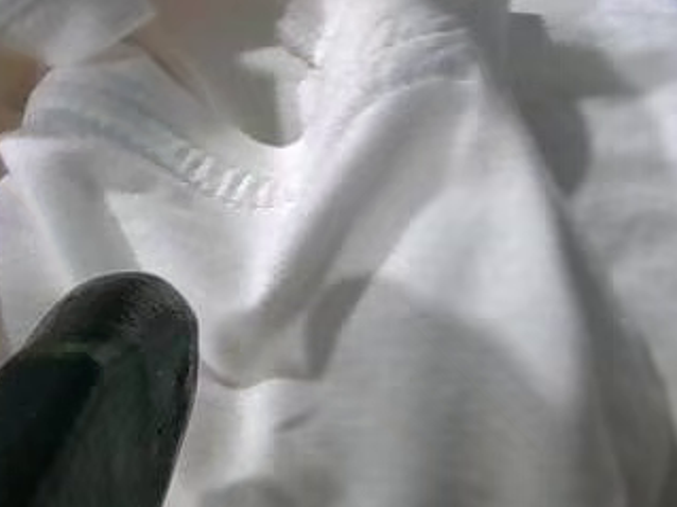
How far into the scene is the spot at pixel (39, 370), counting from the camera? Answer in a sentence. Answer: The spot at pixel (39, 370) lies at roughly 2.9 inches from the camera.
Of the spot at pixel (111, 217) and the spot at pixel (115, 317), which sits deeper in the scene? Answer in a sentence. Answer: Between the spot at pixel (111, 217) and the spot at pixel (115, 317), the object deeper in the scene is the spot at pixel (111, 217).
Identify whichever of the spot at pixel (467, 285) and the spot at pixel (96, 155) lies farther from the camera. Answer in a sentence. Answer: Of the pair the spot at pixel (467, 285) and the spot at pixel (96, 155), the one farther out is the spot at pixel (96, 155).
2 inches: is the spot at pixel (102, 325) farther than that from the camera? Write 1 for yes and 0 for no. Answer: 1
